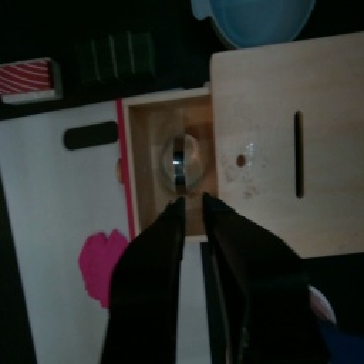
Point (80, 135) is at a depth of 32.0 cm.
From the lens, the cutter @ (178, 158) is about 24.5 cm away.
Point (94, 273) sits 34.2 cm from the camera.
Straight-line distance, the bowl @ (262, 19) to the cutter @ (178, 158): 18.7 cm.
